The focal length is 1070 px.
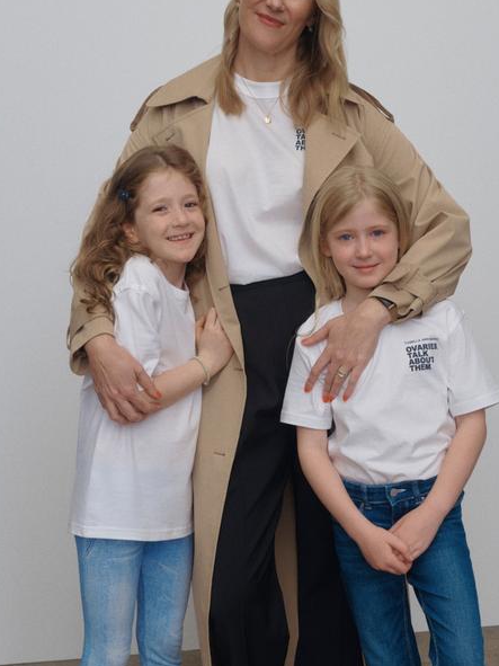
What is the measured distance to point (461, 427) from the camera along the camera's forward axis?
198cm

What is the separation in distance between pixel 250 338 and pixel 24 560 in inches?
60.1

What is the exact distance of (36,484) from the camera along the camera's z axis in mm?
3290

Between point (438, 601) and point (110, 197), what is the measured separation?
39.5 inches

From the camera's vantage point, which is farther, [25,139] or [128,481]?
[25,139]

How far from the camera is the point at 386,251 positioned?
2056mm

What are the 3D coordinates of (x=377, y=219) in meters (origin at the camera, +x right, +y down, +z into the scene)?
(0.25, -0.22, 2.05)

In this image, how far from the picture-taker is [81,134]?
3.21m

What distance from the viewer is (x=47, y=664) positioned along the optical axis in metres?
3.29

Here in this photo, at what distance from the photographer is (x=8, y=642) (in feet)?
10.9

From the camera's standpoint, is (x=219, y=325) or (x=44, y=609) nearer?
(x=219, y=325)

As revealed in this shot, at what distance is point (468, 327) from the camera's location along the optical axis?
205 cm

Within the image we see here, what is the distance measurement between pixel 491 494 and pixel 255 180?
1.69 meters

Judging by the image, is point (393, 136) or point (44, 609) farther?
point (44, 609)

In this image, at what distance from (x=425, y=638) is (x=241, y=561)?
1496mm

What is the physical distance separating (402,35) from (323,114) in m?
1.21

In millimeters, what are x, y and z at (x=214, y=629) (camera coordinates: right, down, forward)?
(-70, 594, 2117)

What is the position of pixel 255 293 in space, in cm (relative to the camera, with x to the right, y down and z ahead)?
(1, -8, 216)

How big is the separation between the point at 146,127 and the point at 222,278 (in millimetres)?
390

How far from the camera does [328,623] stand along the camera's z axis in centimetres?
220

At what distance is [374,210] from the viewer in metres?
2.05
